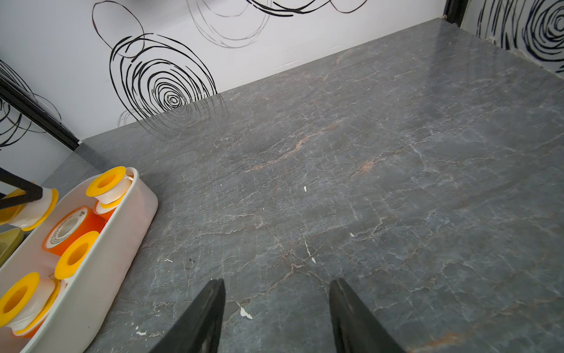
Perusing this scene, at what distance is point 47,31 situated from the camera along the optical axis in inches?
20.36

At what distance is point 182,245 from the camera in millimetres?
274

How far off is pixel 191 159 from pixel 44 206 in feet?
0.683

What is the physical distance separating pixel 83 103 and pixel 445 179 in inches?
37.28

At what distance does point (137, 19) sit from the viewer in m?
0.493

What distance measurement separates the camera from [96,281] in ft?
0.731

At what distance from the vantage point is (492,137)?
0.230 metres

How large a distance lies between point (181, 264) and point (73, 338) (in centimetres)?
11.0

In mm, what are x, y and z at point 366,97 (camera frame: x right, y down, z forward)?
(161, -130, 351)

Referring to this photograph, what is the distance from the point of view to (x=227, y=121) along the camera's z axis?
1.488 ft

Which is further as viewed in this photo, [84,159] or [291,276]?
[84,159]

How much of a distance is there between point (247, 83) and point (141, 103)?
35.6 centimetres

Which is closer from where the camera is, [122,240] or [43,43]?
[122,240]

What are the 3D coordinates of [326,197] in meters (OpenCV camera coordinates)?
(0.064, 0.026, 0.250)

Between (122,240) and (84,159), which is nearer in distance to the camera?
(122,240)

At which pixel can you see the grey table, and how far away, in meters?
[366,183], 0.245 meters

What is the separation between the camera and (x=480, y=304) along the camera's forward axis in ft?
0.496

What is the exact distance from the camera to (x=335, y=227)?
223mm
